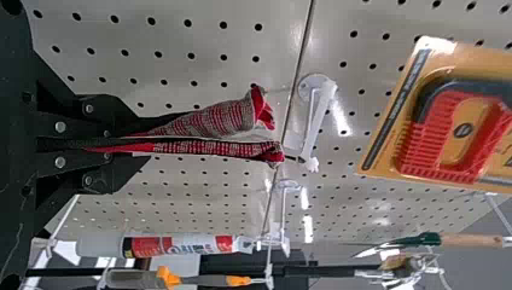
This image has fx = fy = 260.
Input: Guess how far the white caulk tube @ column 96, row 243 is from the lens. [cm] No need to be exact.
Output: As far as I can tell, the white caulk tube @ column 96, row 243 is 30 cm from the camera.
